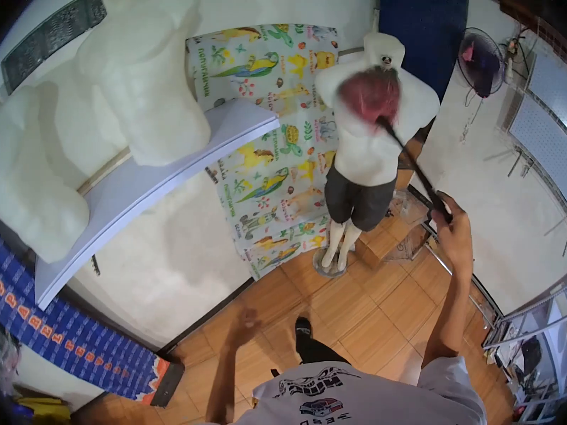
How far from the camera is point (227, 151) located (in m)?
0.655

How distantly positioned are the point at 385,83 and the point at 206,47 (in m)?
0.671

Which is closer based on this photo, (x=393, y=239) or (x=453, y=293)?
(x=453, y=293)

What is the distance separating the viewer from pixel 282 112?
1.053 metres

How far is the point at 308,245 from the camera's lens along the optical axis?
1660 millimetres

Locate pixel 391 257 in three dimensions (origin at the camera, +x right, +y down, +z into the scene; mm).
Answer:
(891, 363, 1606)

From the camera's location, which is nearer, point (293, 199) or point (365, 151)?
point (365, 151)

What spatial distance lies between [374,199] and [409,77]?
1.931 feet

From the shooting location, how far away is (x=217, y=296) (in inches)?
54.76

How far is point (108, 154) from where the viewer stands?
619mm

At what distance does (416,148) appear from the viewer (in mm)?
1502

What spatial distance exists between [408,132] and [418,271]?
143.9cm

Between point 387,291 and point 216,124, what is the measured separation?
157.4 centimetres

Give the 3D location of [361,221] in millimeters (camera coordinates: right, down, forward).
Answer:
(429, 48, 1150)

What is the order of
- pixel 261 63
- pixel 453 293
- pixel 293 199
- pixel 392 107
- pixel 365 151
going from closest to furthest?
1. pixel 453 293
2. pixel 392 107
3. pixel 365 151
4. pixel 261 63
5. pixel 293 199

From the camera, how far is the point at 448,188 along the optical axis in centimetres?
134.0

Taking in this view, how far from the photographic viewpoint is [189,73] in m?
0.665

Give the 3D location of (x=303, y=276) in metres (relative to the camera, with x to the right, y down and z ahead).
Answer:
(0.152, 0.493, 1.622)

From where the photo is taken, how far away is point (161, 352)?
1081mm

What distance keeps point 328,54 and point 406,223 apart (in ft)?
4.496

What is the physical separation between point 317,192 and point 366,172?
70.8 cm

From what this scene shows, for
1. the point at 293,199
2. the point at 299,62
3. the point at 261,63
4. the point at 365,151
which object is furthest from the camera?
the point at 293,199

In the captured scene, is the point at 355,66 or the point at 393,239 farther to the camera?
the point at 393,239
